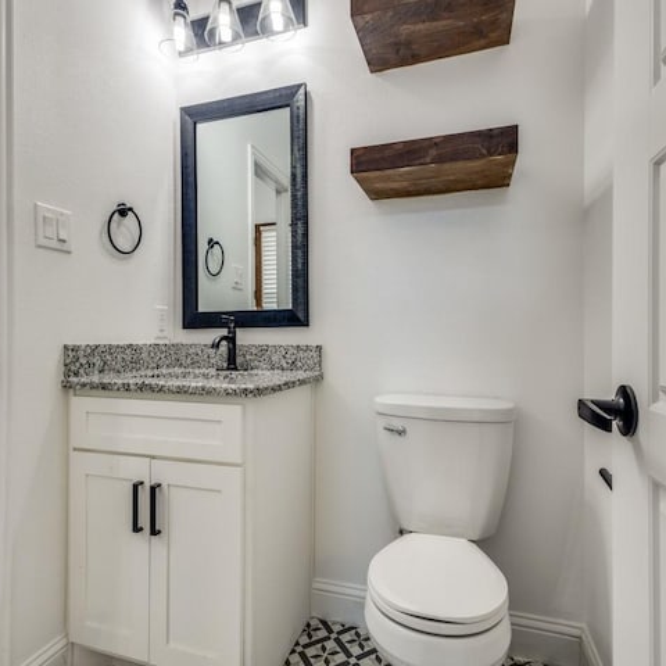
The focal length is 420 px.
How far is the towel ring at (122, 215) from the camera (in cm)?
155.4
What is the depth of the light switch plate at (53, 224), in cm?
127.1
